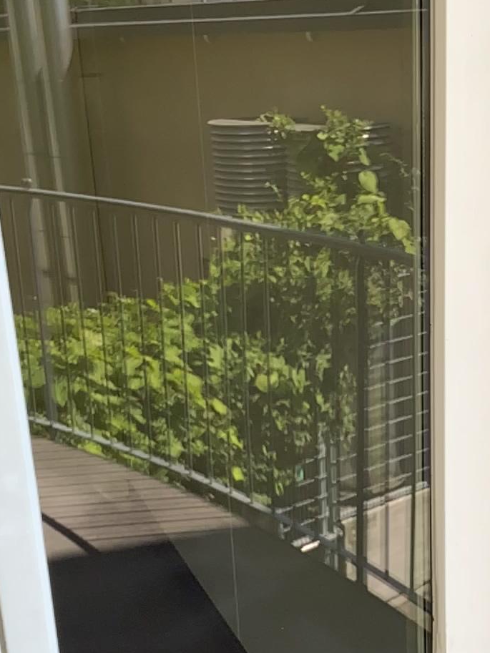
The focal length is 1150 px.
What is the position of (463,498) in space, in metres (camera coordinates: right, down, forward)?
(0.20, 0.16, 1.04)

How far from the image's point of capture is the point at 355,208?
1.83 m

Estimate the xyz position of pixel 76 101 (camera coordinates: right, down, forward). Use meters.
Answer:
(-0.56, -0.75, 3.99)

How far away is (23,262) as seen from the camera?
3.92 m

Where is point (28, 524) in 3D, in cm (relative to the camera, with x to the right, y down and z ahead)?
(-17, 16, 92)

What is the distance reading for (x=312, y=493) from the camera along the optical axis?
7.32 feet

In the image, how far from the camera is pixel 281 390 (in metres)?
2.28

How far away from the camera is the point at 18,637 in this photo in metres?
0.95

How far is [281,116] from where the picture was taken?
2.18m

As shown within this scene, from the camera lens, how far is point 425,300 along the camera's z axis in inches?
40.2

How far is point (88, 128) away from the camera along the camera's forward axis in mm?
3998

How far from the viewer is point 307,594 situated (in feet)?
7.56
